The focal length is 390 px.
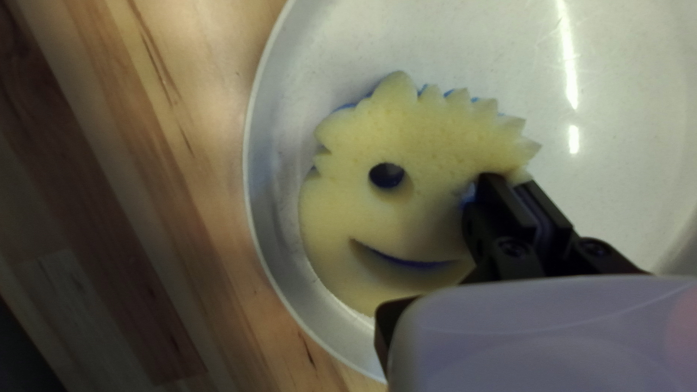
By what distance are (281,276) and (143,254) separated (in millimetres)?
77

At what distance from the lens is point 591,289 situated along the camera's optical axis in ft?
0.251

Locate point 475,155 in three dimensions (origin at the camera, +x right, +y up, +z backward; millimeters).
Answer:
(48, 18, -143)

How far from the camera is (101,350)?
222mm

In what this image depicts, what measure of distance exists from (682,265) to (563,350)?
0.686ft

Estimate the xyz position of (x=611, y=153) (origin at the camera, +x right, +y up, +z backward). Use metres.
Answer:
(0.133, 0.026, -0.194)

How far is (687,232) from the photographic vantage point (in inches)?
8.26

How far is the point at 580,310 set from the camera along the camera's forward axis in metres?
0.072

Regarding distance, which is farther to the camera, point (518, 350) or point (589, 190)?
point (589, 190)

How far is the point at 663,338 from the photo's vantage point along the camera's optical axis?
6.6cm

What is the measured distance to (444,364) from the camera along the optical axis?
65 mm

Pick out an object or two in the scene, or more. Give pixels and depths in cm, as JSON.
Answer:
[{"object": "smiling-face sponge", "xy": [421, 217], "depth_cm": 15.6}, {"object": "plate", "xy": [581, 43], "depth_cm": 17.5}]

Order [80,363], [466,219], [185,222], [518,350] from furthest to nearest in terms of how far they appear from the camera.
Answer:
[80,363] → [185,222] → [466,219] → [518,350]

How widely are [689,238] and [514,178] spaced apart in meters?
0.145

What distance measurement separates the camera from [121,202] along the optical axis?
193 mm

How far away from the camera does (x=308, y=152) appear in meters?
0.185

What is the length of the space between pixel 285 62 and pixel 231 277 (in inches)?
4.56

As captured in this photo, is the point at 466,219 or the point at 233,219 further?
the point at 233,219
